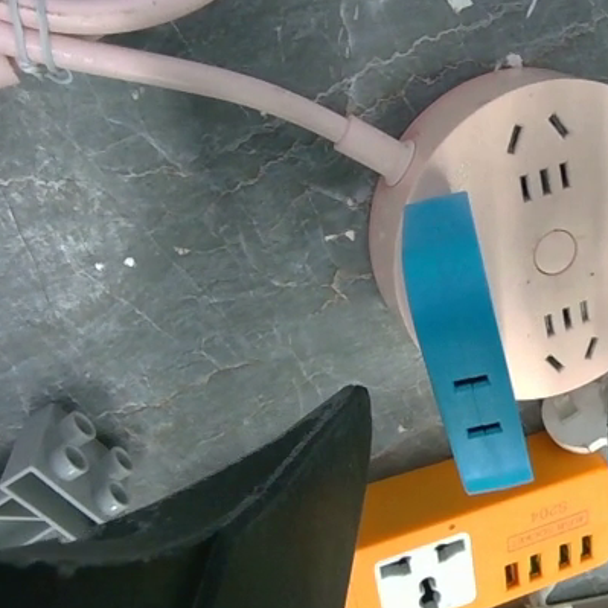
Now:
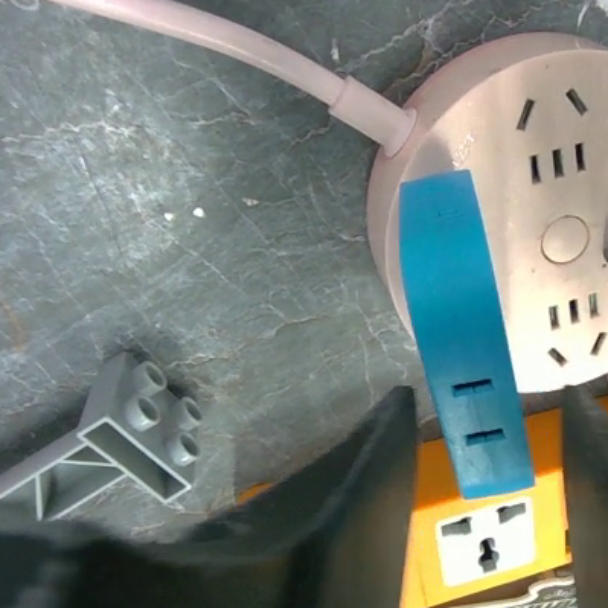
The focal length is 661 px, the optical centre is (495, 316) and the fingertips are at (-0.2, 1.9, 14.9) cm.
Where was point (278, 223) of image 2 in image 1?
[209, 270]
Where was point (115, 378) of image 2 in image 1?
[41, 429]
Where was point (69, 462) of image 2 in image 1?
out of view
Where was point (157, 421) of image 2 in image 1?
[85, 470]
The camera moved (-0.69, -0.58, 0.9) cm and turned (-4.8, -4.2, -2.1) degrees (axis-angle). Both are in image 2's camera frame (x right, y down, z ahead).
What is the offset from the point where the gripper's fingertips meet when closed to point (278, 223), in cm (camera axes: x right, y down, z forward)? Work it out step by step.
Match in image 1: (209, 270)
Lens distortion: small
Corrected for the turn = (209, 270) rotated by (4.8, 4.2, 2.1) degrees = (265, 207)
Parallax in y = 207 - 223 = -16 px
Pixels from centre = 207 - 316 = -109 px
Depth = (focal length × move down - pixels from centre × move ahead) / parallax = (661 × (-0.58) - (-109) × 0.9) / (-16) = (-383.38 - (-98.1)) / (-16) = -285.28 / (-16) = 17.8 cm
Right of the camera = (x - centre x) × depth / focal length = (278 - 495) × 17.8 / 661 = -5.8 cm
Down from the camera = (y - centre y) × depth / focal length = (223 - 316) × 17.8 / 661 = -2.5 cm
From the fingertips = (right, down, depth) - fingertips = (-5.8, -2.5, 17.8) - (-0.2, 1.9, 14.9) = (-5.6, -4.4, 2.9) cm
If I closed now, would that point be between the fingertips? no
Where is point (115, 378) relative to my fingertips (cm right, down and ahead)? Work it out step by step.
Match in image 1: (41, 429)
Lens distortion: small
Corrected for the turn = (41, 429) rotated by (4.8, 4.2, 2.1) degrees = (110, 354)
Parallax in y = 354 - 378 = -24 px
Pixels from centre = 354 - 316 = 38 px
Depth = (focal length × move down - pixels from centre × move ahead) / parallax = (661 × (-0.58) - 38 × 0.9) / (-24) = (-383.38 - 34.2) / (-24) = -417.58 / (-24) = 17.4 cm
Right of the camera = (x - centre x) × depth / focal length = (115 - 495) × 17.4 / 661 = -10.0 cm
Down from the camera = (y - centre y) × depth / focal length = (378 - 316) × 17.4 / 661 = 1.6 cm
From the fingertips = (right, down, depth) - fingertips = (-10.0, 1.6, 17.4) - (-0.2, 1.9, 14.9) = (-9.8, -0.3, 2.5) cm
If I closed now, would that point be between the fingertips? no
